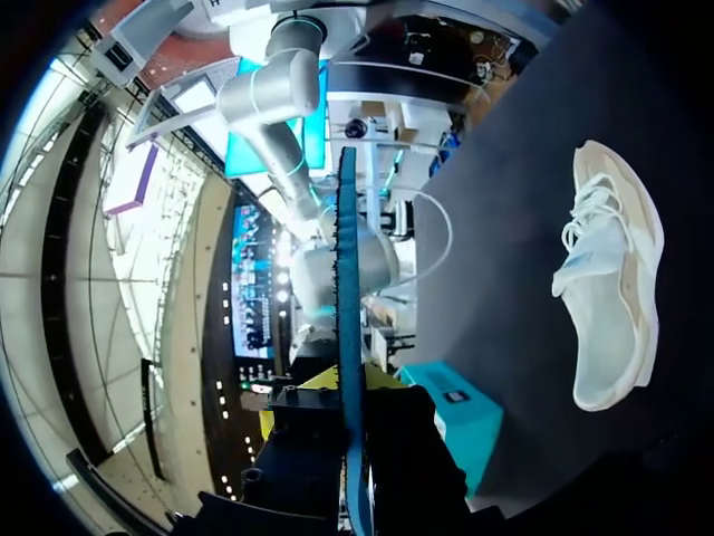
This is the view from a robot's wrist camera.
Estimate, in the real 3D scene, the distance from point <196, 343> to point <195, 443>. Measure in meters. Roughly is fine. Tell me briefly.

Around 2.7 metres.

nearer the camera? point <478, 154> or point <186, 223>
Tell me briefly.

Going with point <478, 154>.

Tell me how much more distant point <239, 354> is than point <522, 334>. Measure in meters. Roughly is fine. Answer in a sentence.

It's 5.4 metres deeper.

depth from camera for point <223, 384>
Measure in meters. Roughly is fine. Answer in a sentence.

Its depth is about 5.1 metres.

What depth would a depth sensor at the camera report for point <196, 343> in meters? Roughly is fine. Answer in a sentence.

The depth is 4.6 metres.

Depth estimate for point <195, 443>, please. Measure in meters. Roughly is fine. Tell me briefly.

About 3.7 metres from the camera.

Estimate the true distance between point <239, 354> and point <522, 334>. Measure in meters. Roughly is fine. Tell me briefly.

Looks like 6.8 metres.

